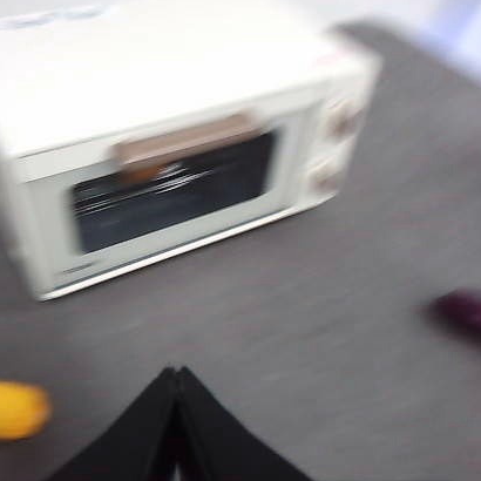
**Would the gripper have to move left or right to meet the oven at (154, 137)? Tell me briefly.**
The answer is left.

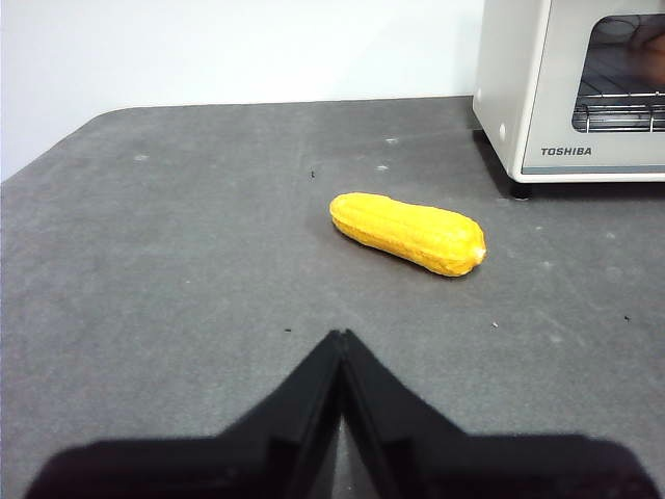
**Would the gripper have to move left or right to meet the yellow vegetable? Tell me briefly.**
The answer is right.

